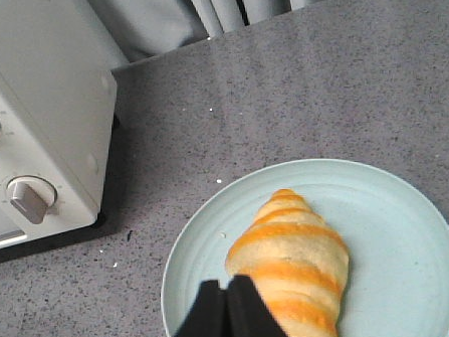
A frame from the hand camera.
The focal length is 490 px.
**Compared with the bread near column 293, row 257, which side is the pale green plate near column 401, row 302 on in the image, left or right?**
right

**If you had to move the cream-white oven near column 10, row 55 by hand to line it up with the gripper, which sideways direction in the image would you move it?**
right

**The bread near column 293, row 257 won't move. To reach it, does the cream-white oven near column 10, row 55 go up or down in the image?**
down

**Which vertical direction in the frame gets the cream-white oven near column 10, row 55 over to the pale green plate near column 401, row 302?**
down

